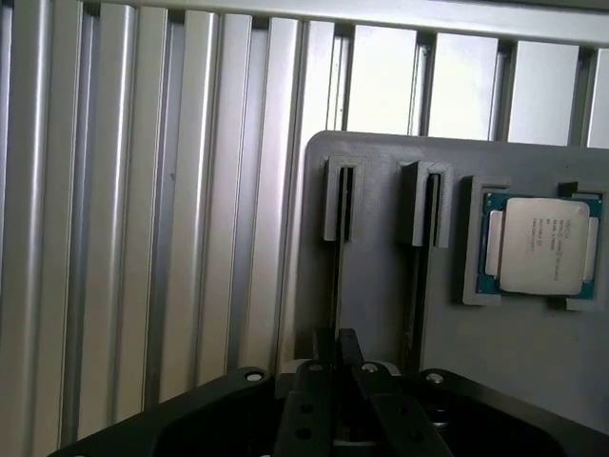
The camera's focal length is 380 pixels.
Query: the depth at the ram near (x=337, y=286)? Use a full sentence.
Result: The z-distance from the camera to the ram near (x=337, y=286) is 0.162 metres.
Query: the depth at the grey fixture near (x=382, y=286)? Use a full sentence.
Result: The z-distance from the camera to the grey fixture near (x=382, y=286) is 0.176 metres.
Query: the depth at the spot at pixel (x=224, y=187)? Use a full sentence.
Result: The z-distance from the camera to the spot at pixel (x=224, y=187) is 0.181 metres.
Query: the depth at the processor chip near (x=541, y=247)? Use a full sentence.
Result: The z-distance from the camera to the processor chip near (x=541, y=247) is 0.162 metres.
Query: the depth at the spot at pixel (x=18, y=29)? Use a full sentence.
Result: The z-distance from the camera to the spot at pixel (x=18, y=29) is 0.176 metres.
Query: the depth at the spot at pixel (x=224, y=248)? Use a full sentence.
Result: The z-distance from the camera to the spot at pixel (x=224, y=248) is 0.182 metres.
